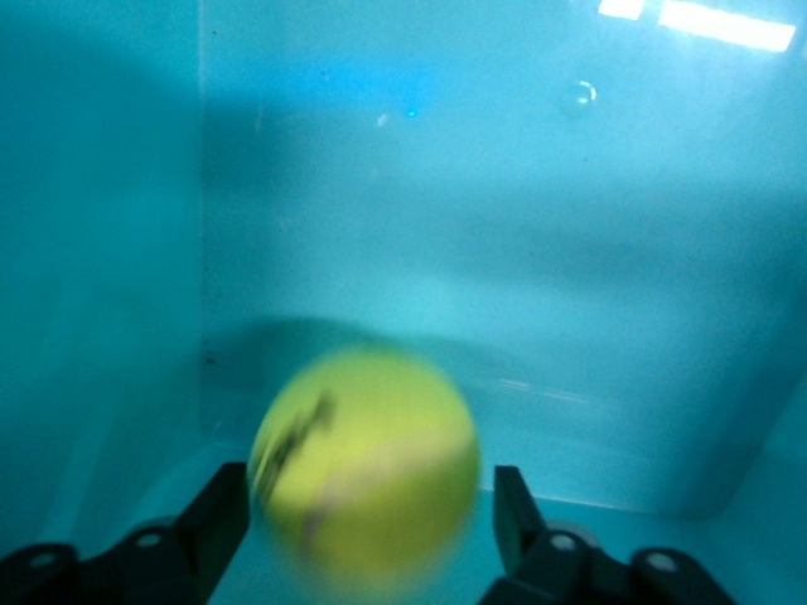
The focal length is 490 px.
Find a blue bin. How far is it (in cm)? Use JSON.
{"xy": [547, 195], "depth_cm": 15.7}
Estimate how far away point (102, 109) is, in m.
0.111
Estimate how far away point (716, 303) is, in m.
0.169
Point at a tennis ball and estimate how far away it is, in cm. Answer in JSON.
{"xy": [366, 460], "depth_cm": 13.6}
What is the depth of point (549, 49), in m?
0.140
